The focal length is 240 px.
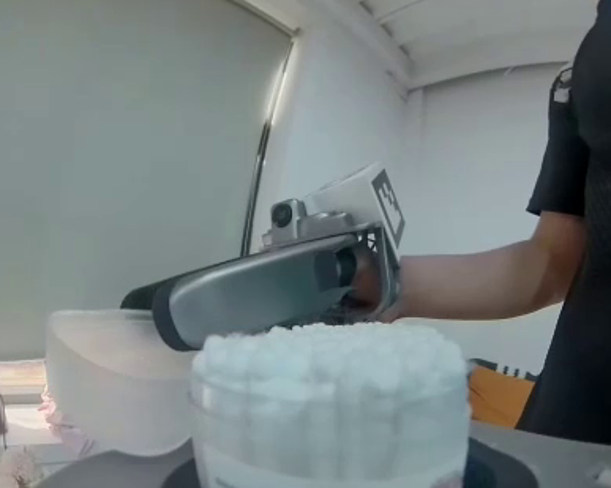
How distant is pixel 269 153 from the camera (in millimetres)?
1354

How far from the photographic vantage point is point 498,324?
1.092 meters

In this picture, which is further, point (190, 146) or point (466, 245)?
point (466, 245)

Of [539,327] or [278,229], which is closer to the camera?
[278,229]

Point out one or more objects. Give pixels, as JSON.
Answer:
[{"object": "cotton swab container", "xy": [329, 420]}]

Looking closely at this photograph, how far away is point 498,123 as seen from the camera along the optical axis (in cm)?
135.3

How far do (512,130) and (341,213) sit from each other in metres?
1.968

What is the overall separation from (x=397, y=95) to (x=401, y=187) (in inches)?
31.91

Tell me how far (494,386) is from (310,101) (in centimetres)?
189.2

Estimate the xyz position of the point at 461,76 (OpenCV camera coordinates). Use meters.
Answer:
(1.232, -1.501, 1.612)

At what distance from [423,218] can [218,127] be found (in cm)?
145.9

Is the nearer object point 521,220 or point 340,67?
point 521,220

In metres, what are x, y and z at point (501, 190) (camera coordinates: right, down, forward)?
(1.280, -0.419, 1.286)

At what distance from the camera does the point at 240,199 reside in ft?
4.389

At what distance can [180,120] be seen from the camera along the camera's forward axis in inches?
44.25

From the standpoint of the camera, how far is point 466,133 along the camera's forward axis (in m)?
1.527

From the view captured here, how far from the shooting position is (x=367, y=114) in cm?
158.3

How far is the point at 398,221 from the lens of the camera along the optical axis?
0.191 metres
